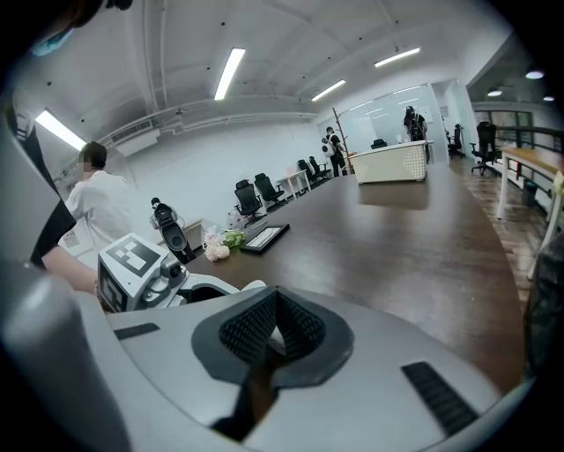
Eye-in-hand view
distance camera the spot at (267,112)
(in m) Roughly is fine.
3.47 m
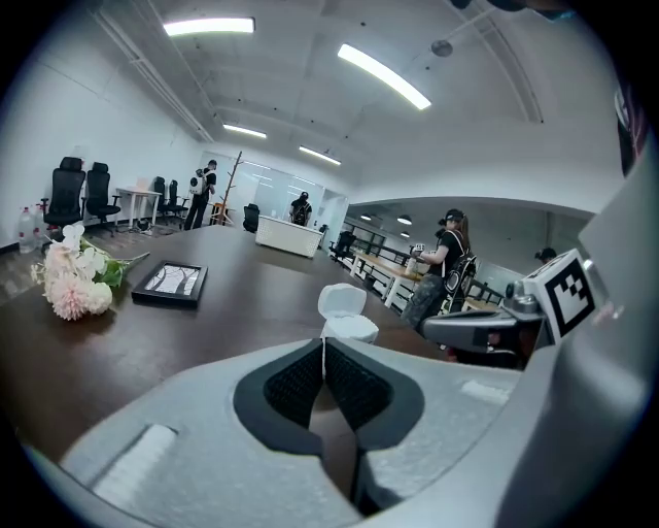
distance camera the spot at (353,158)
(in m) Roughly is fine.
4.68 m
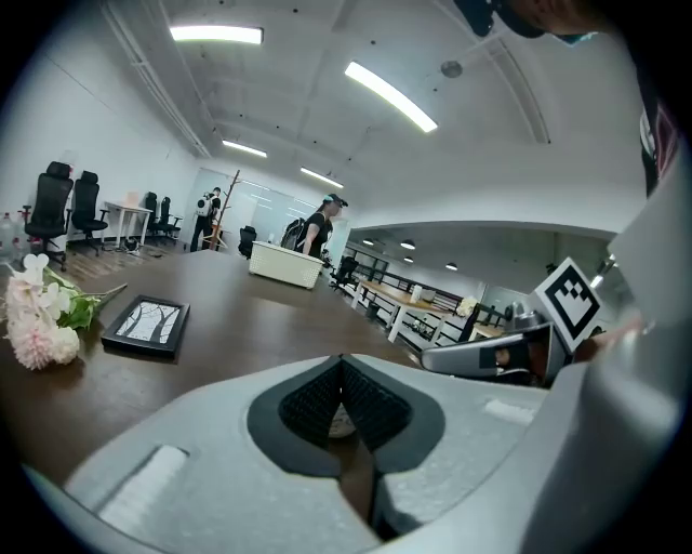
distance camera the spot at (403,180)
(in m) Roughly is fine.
3.76 m
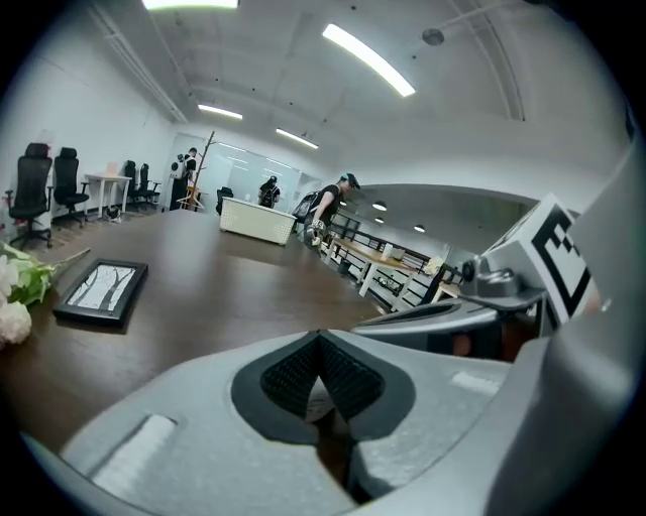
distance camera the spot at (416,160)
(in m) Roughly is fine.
2.37 m
